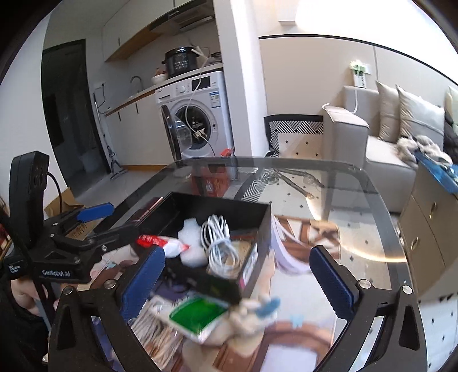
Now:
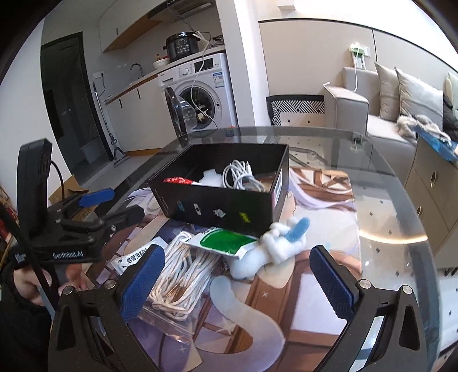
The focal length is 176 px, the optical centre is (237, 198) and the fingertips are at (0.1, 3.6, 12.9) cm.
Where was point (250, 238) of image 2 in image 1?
[222, 306]
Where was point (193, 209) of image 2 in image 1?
[168, 271]
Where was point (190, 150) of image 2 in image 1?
[170, 199]
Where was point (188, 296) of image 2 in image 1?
[160, 356]
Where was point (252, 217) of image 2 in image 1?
[222, 292]
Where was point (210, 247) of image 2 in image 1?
[178, 323]
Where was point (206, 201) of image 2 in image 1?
[178, 271]
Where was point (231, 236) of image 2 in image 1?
[202, 308]
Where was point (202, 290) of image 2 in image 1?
[174, 351]
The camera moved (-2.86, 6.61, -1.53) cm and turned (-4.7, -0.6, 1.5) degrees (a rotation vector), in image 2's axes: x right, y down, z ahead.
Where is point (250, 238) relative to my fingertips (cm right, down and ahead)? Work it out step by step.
Match in image 1: (222, 306)
Lens distortion: too large to triangulate
Estimated depth ≈ 19.6 cm
Right of the camera = (x - centre x) × depth / focal length = (250 - 237) × 19.6 / 176 = 1.4 cm
Down from the camera = (y - centre y) × depth / focal length = (238 - 198) × 19.6 / 176 = 4.5 cm
From the fingertips = (right, down, depth) - fingertips = (1.4, 4.5, 19.6) - (0.1, 3.6, 12.9) = (1.3, 0.9, 6.7) cm
Between the fingers? no
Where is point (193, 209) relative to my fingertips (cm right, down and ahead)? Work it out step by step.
Match in image 1: (168, 271)
Lens distortion: too large to triangulate
Estimated depth ≈ 22.3 cm
Right of the camera = (x - centre x) × depth / focal length = (193 - 237) × 22.3 / 176 = -5.6 cm
Down from the camera = (y - centre y) × depth / focal length = (209 - 198) × 22.3 / 176 = 1.4 cm
From the fingertips = (right, down, depth) - fingertips = (-5.6, 1.4, 22.3) - (0.1, 3.6, 12.9) = (-5.7, -2.2, 9.4) cm
Between the fingers? no
